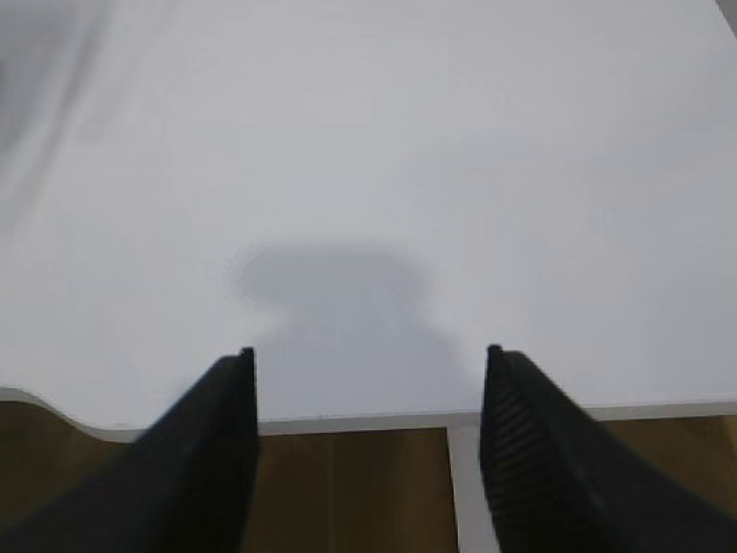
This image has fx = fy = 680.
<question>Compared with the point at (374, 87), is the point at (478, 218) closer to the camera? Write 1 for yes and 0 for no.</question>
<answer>1</answer>
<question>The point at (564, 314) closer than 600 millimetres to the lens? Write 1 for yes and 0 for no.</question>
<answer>1</answer>
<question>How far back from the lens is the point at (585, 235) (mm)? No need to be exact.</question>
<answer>392 millimetres from the camera.</answer>
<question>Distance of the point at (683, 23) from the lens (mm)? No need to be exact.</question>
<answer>The point at (683, 23) sits about 497 millimetres away.</answer>
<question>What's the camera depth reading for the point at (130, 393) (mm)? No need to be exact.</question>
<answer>The camera is 341 millimetres from the point at (130, 393).</answer>
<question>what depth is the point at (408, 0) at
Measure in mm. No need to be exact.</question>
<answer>About 514 millimetres from the camera.</answer>
